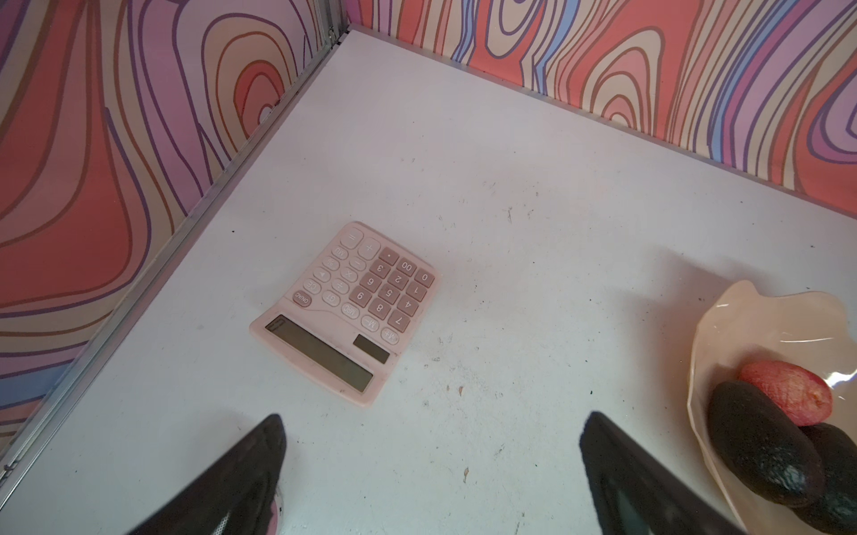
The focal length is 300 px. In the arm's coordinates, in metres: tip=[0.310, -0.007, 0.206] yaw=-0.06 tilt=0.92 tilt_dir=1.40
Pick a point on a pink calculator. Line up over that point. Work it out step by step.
Pink calculator: pixel (345, 310)
Going straight down, the gripper lands at: (397, 424)
Gap right in the picture ≈ -0.053 m
Gap up in the picture ≈ 0.089 m
Picture right, in the arm's axes = (cos(yaw), sin(yaw)) = (cos(-0.06), sin(-0.06)) = (0.998, -0.060)
Picture up, in the arm's axes = (-sin(yaw), cos(yaw)) = (0.060, 0.998)
Move = gap right × picture right + gap up × picture up = -0.053 × (0.998, -0.060) + 0.089 × (0.060, 0.998) = (-0.048, 0.092) m
New position = tip + move = (0.310, -0.007) + (-0.048, 0.092) = (0.262, 0.085) m
Length of the move = √((-0.048)² + 0.092²) = 0.104 m
Lined up to begin with (within 0.02 m)? 0.104 ≥ 0.02, so no
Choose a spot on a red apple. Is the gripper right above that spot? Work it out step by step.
Red apple: pixel (784, 391)
Going straight down, the gripper lands at: (397, 424)
Gap right in the picture ≈ 0.352 m
Gap up in the picture ≈ 0.021 m
Picture right, in the arm's axes = (cos(yaw), sin(yaw)) = (cos(-0.06), sin(-0.06)) = (0.998, -0.060)
Picture up, in the arm's axes = (-sin(yaw), cos(yaw)) = (0.060, 0.998)
Move = gap right × picture right + gap up × picture up = 0.352 × (0.998, -0.060) + 0.021 × (0.060, 0.998) = (0.353, 0.000) m
New position = tip + move = (0.310, -0.007) + (0.353, 0.000) = (0.663, -0.007) m
Length of the move = √(0.353² + 0.000²) = 0.353 m
Lined up (within 0.02 m)? 0.353 ≥ 0.02, so no
